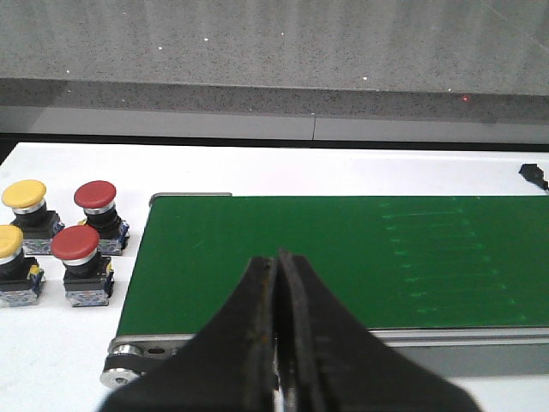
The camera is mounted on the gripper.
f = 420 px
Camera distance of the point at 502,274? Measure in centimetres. 35.3
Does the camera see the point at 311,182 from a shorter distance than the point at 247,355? No.
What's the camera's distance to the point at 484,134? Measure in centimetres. 60.4
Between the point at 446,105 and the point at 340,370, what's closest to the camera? point at 340,370
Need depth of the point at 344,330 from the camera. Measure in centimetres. 7.7
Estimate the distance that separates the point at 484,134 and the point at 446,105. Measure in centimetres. 8.9
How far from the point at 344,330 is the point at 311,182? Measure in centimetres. 47.1
